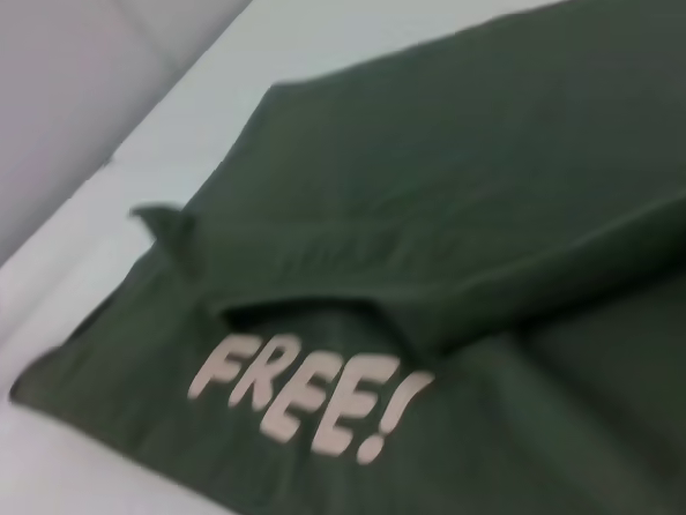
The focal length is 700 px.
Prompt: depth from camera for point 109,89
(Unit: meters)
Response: 0.954 meters

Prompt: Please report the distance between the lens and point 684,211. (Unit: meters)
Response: 0.275 meters

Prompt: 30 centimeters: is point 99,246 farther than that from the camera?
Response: yes

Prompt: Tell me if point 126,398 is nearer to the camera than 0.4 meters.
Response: no

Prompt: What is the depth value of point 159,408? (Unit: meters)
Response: 0.441 meters

